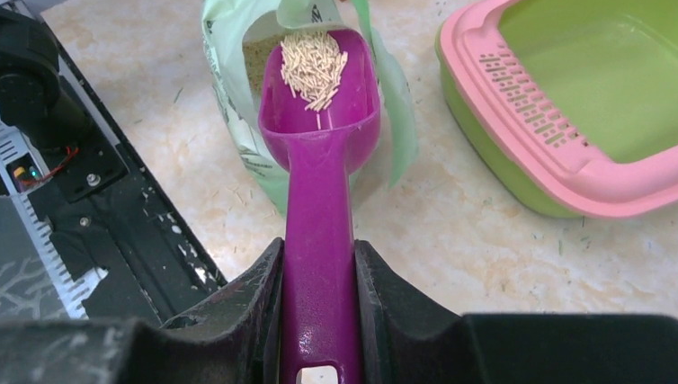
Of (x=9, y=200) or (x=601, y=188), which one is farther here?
(x=9, y=200)

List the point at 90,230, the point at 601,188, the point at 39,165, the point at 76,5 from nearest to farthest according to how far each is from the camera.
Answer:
the point at 601,188 < the point at 90,230 < the point at 39,165 < the point at 76,5

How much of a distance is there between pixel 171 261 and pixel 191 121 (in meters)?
0.181

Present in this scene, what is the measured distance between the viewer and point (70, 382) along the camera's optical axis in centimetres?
3.0

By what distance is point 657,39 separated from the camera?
519 millimetres

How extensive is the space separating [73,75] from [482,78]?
0.527m

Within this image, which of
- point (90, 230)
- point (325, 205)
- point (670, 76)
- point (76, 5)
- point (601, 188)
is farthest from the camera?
point (76, 5)

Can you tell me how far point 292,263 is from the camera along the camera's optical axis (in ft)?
0.399

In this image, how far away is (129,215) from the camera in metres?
0.421

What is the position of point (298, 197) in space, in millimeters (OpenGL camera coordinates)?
(-15, -2, -142)

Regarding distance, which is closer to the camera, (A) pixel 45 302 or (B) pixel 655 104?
(A) pixel 45 302

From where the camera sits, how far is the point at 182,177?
17.56 inches

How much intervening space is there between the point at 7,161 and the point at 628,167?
0.649 meters

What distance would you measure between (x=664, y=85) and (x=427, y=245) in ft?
1.265

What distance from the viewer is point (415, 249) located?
0.401m

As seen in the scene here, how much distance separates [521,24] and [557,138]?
0.225 metres

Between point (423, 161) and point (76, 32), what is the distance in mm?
536

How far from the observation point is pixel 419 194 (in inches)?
16.98

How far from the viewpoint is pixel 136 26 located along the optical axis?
0.568m

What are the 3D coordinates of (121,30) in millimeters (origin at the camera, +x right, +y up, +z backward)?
(-320, 238, -564)

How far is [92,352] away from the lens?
32mm

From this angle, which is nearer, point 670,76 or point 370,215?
point 370,215

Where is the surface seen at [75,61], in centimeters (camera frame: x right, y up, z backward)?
(-37.0, 18.3, -53.6)
